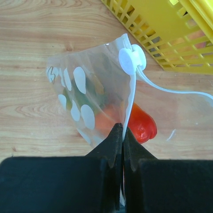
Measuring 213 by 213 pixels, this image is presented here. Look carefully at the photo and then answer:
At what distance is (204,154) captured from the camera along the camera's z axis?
41.3cm

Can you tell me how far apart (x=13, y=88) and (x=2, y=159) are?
0.472 ft

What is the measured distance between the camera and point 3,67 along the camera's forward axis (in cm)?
34.7

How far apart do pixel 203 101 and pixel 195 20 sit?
29.5cm

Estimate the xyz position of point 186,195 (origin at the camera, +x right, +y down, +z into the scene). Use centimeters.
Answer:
(1.4, 1.6, 2.9)

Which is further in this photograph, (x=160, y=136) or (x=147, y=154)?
(x=160, y=136)

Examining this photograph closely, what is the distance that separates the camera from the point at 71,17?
0.35 metres

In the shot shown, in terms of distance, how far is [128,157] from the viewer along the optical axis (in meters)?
0.08

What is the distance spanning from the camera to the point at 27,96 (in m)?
0.36

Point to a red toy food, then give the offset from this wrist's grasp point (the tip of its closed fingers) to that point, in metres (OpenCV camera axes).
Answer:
(142, 126), offset (0.041, 0.011, 0.113)

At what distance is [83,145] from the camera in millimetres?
376

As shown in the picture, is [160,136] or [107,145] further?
[160,136]

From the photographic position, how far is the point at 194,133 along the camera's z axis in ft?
1.33

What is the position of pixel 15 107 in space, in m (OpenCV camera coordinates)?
(-0.177, 0.001, 0.355)

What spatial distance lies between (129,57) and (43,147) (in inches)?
12.57

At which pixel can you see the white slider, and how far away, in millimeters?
[131,60], 106 millimeters

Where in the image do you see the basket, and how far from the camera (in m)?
[209, 40], 0.161 m

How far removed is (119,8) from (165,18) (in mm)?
122

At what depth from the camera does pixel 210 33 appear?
153 mm

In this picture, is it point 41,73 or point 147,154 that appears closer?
point 147,154
